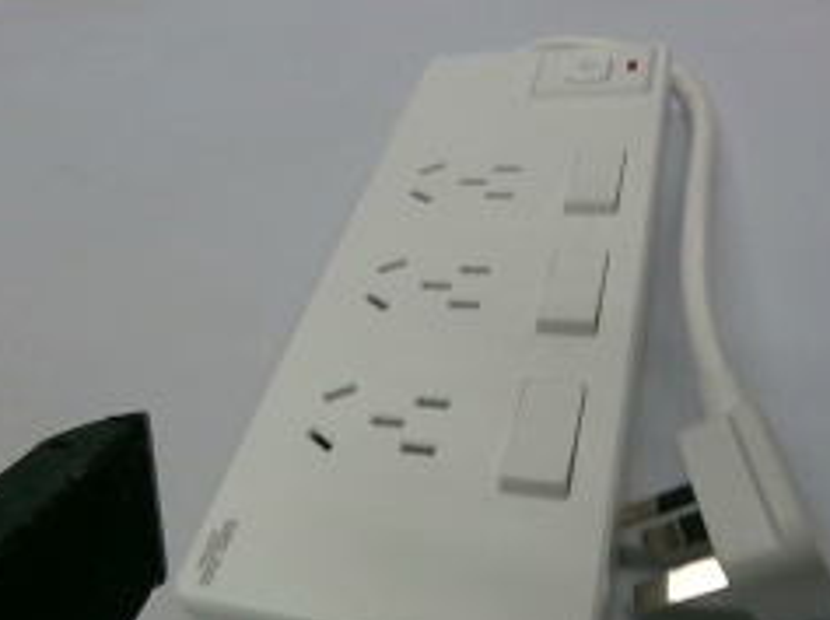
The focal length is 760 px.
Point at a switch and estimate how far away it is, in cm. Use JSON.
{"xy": [548, 415], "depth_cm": 16.5}
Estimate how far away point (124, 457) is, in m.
0.085
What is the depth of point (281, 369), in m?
0.190
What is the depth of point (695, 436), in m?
0.147
